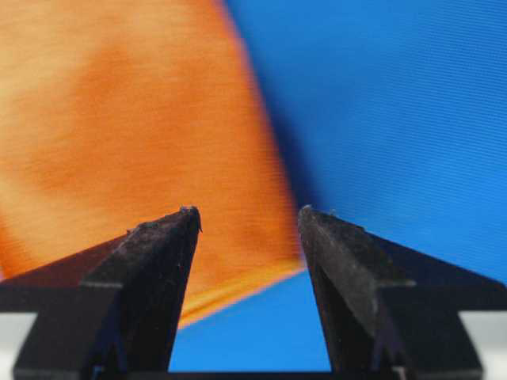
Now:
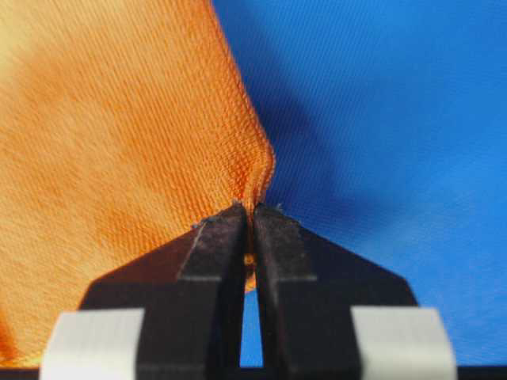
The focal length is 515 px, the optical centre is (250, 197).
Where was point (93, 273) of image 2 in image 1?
hidden
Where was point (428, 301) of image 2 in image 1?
hidden
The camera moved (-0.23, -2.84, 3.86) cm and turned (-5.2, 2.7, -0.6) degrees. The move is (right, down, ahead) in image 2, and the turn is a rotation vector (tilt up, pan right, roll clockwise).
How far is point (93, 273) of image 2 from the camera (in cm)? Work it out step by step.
In image 1: hidden, so can't triangulate
Depth by eye ≈ 18.6 cm
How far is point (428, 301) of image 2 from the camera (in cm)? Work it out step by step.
In image 1: hidden, so can't triangulate
Depth by eye ≈ 19.2 cm
